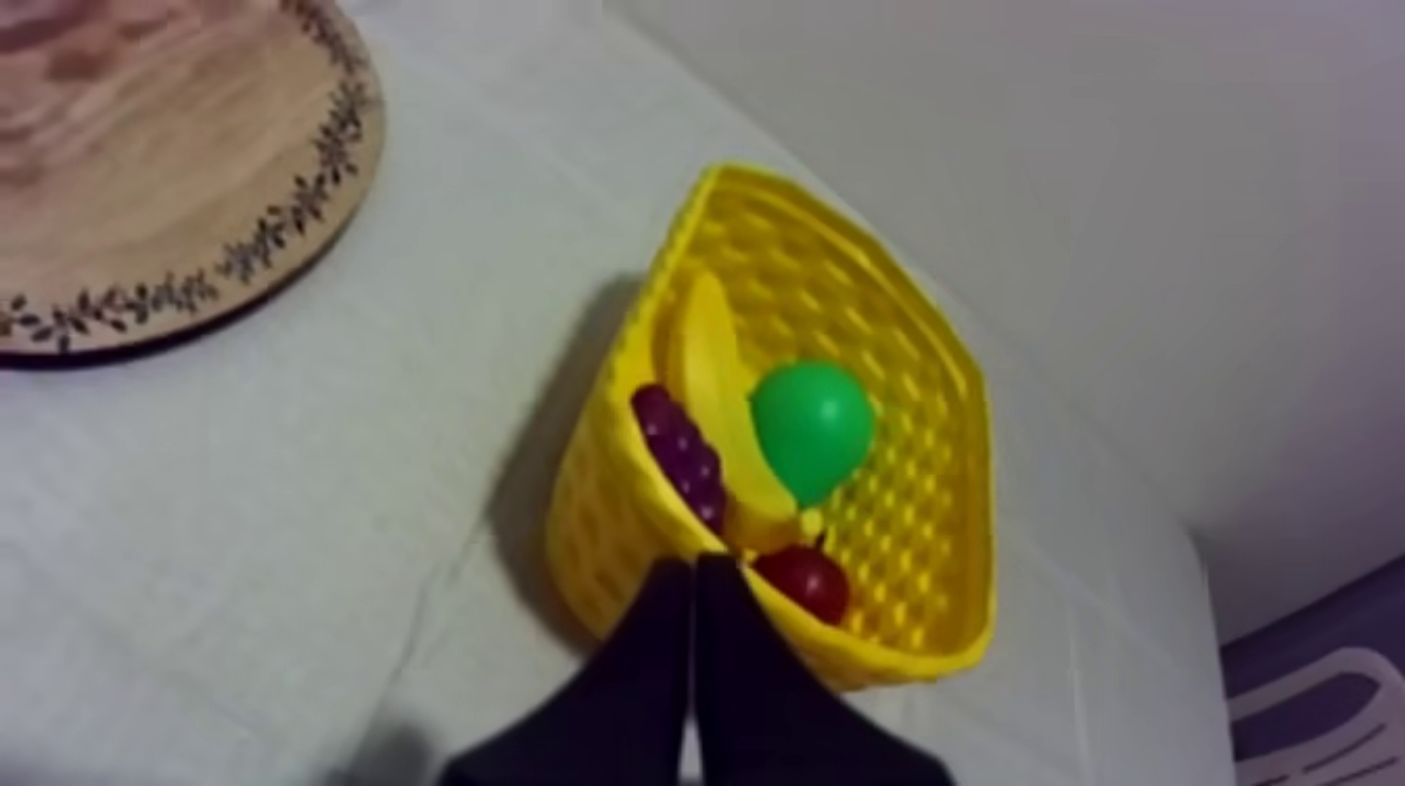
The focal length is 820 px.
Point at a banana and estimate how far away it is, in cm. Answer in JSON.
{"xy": [711, 377], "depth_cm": 37.4}
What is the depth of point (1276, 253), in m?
0.589
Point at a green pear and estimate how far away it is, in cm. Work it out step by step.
Pixel: (812, 425)
Opposite edges: (770, 371), (853, 473)
Apparent size = √((853 − 770)² + (473 − 371)²) = 132 px
Physical size ≈ 6.5 cm
Distance from the camera = focal length × physical size / apparent size = 820 × 6.5 / 132 = 40.4 cm
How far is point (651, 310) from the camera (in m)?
0.267
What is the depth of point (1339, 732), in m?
0.668
